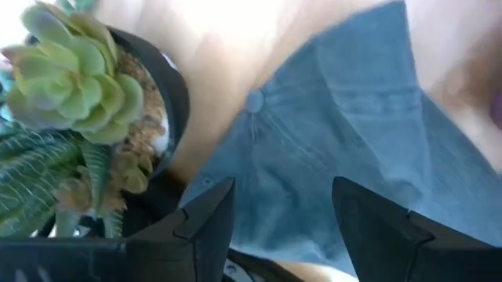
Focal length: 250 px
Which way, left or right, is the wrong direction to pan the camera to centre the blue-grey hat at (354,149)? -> left
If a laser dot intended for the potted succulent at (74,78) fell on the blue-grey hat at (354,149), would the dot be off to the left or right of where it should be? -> right
